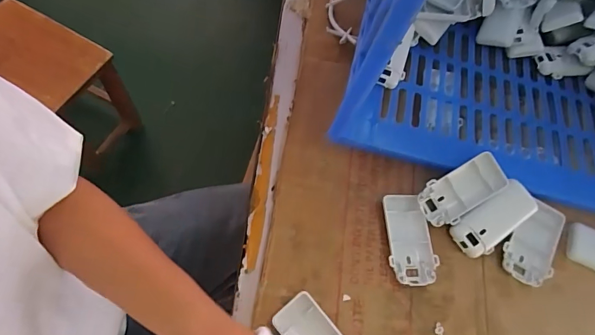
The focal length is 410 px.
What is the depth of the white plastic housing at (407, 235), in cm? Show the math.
Endpoints: (405, 194), (416, 286)
Real span: about 10.2 cm
Apparent span = sqrt((416 - 405)^2 + (286 - 194)^2) = 93 px
Depth = focal length * real span / apparent span = 410 * 10.2 / 93 = 45.0 cm
